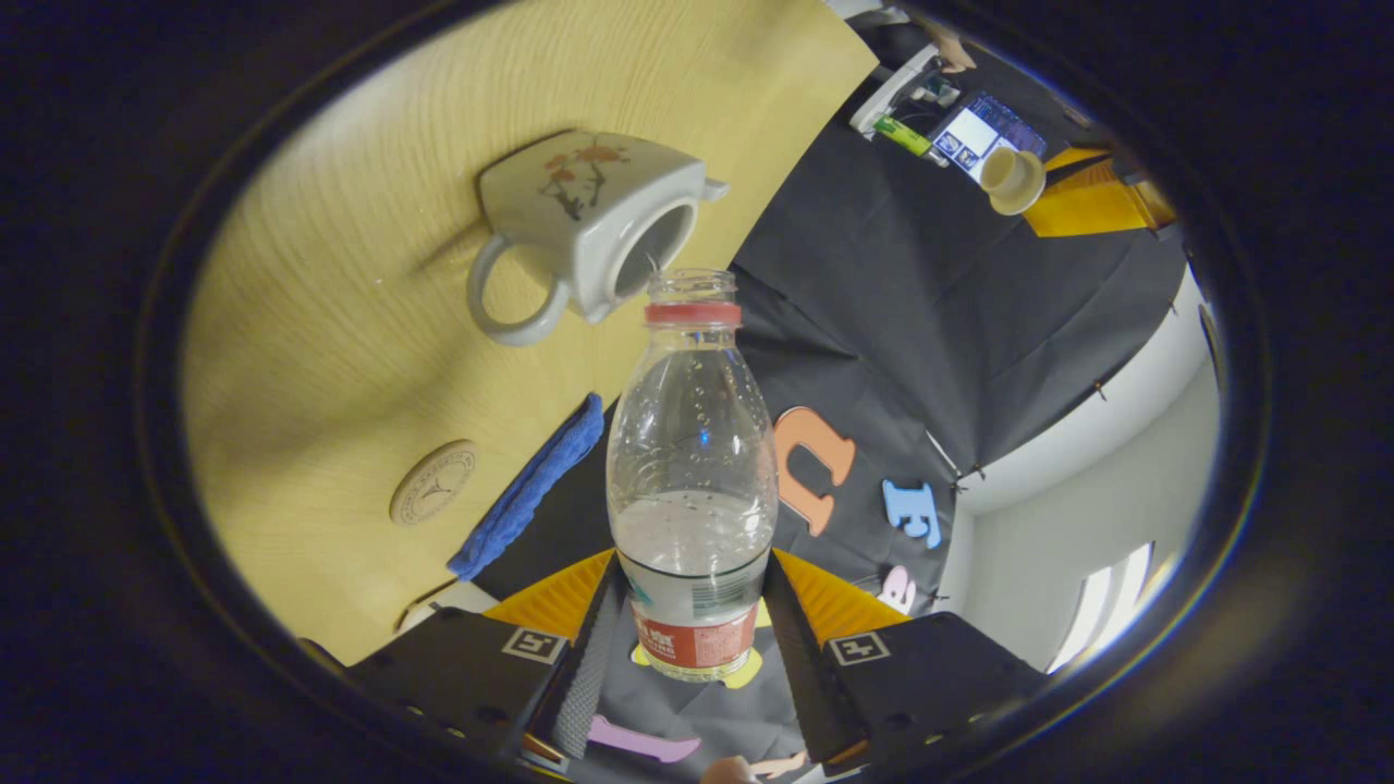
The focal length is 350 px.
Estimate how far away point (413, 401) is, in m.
0.14
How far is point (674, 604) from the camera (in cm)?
10.4
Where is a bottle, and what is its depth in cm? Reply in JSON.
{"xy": [689, 461], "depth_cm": 9.9}
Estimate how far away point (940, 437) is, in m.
1.36
